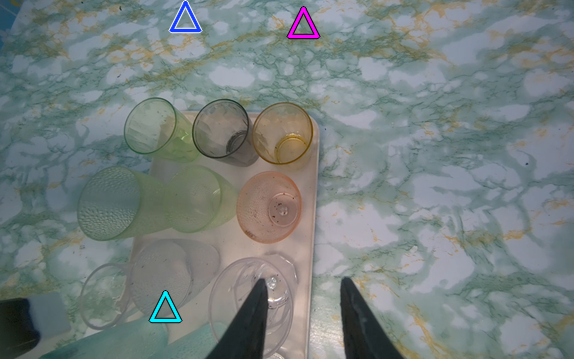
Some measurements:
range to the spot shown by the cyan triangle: 0.212 m
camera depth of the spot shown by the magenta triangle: 0.366 m
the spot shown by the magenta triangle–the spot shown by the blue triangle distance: 0.237 m
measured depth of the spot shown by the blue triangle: 0.399 m
